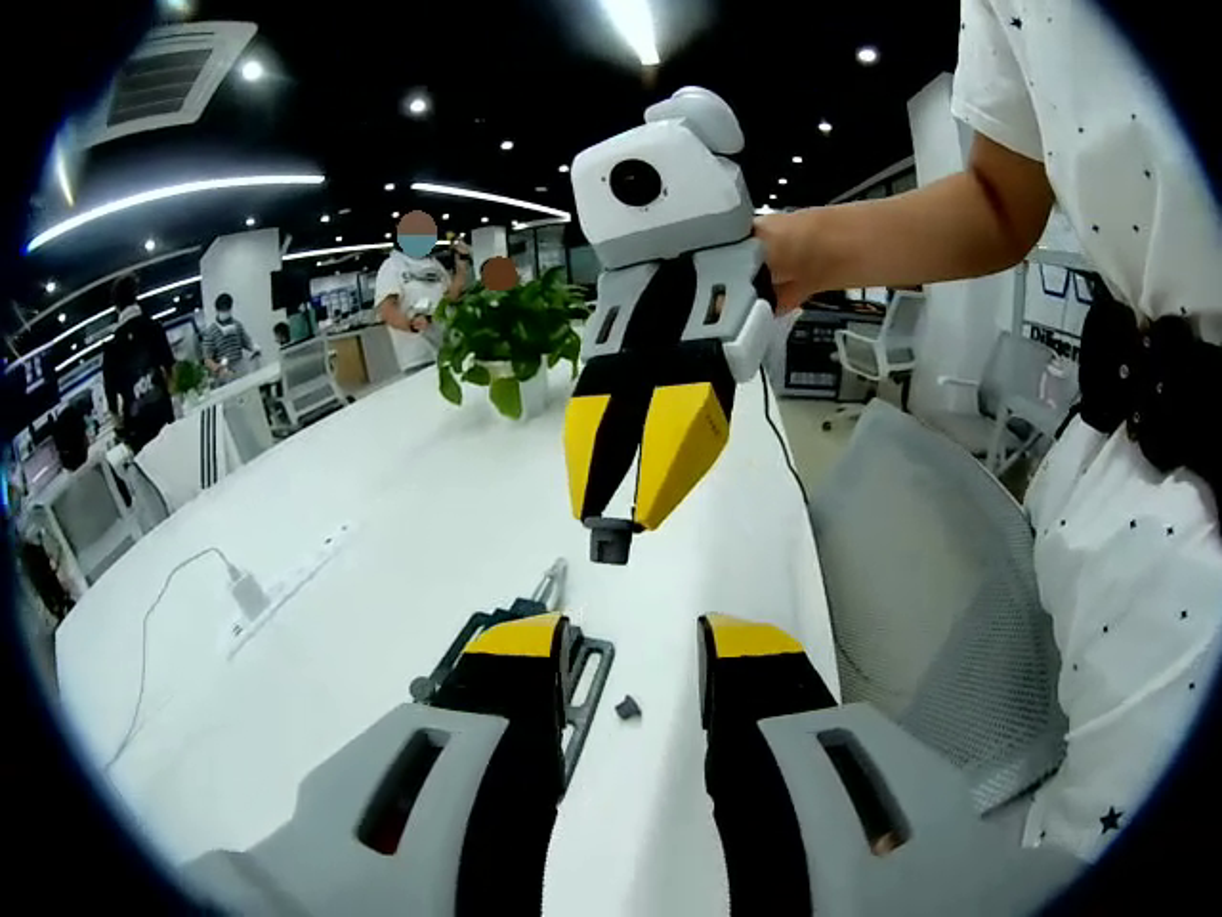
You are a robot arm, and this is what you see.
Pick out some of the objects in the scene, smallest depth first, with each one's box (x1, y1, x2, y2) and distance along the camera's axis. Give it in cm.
- small dark plastic piece: [584, 518, 642, 565]; 12.4 cm
- green potted plant: [435, 267, 590, 418]; 71.4 cm
- grey mesh chair: [834, 290, 924, 409]; 187.8 cm
- grey mesh chair: [281, 336, 348, 428]; 241.7 cm

